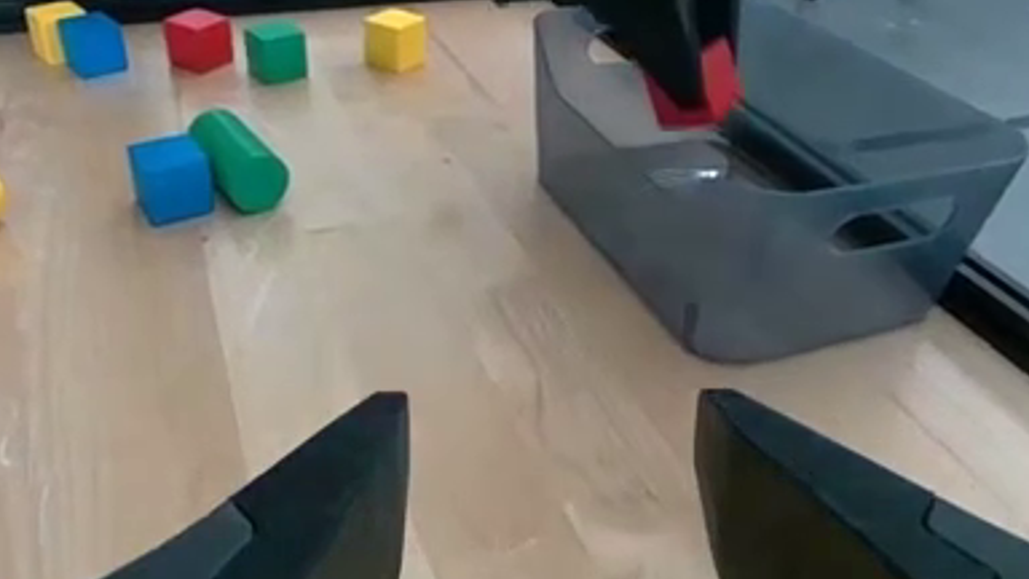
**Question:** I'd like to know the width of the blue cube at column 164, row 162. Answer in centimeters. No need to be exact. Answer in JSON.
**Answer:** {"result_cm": 3}

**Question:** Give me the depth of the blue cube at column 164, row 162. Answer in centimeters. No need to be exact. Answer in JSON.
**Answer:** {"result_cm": 40}

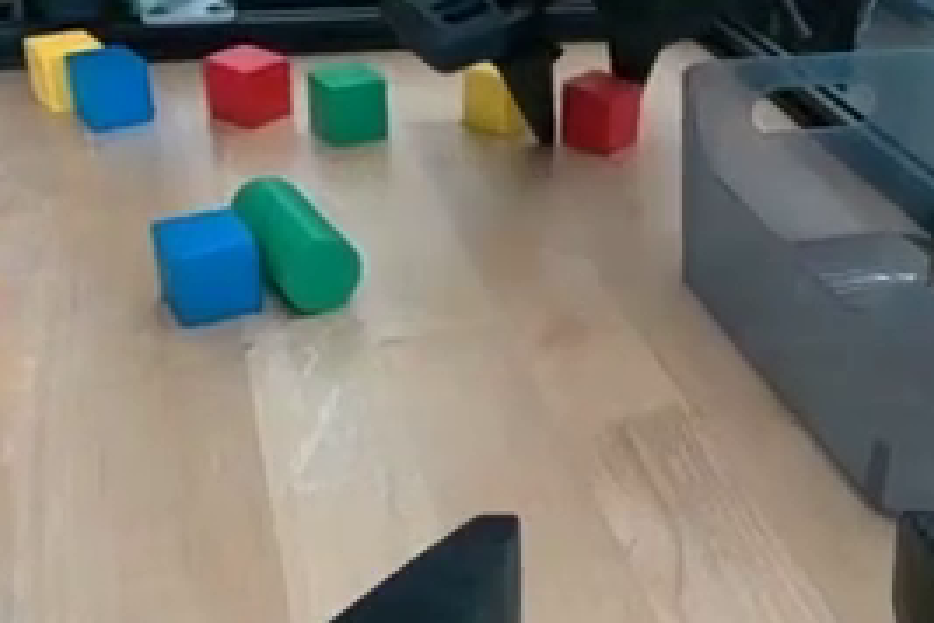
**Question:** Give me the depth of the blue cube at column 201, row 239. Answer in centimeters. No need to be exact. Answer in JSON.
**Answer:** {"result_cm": 40}

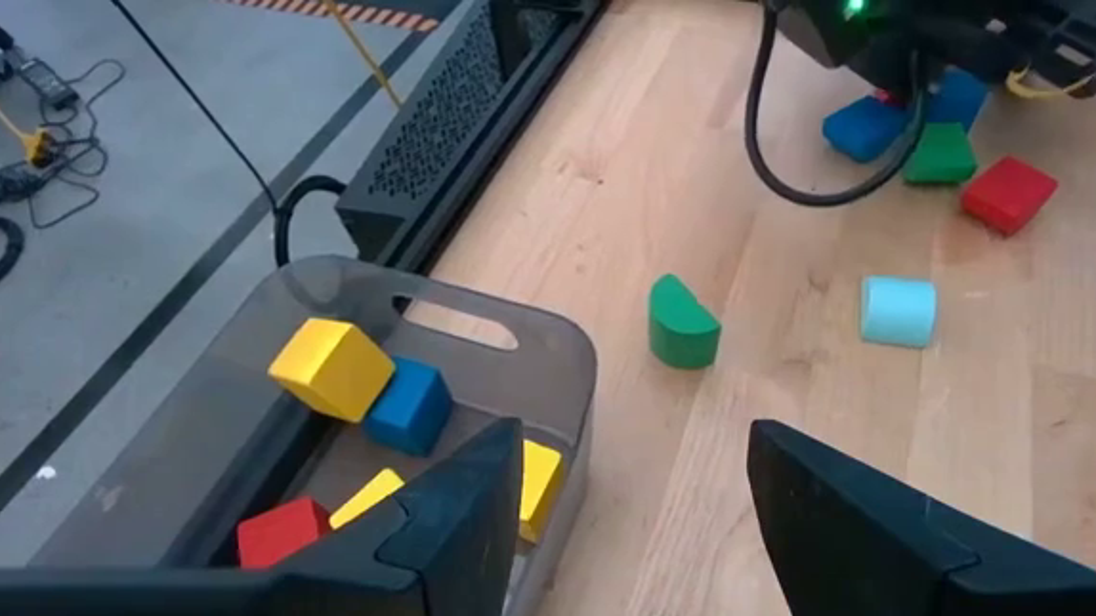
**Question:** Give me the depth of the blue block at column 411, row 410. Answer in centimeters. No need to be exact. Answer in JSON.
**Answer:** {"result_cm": 26}

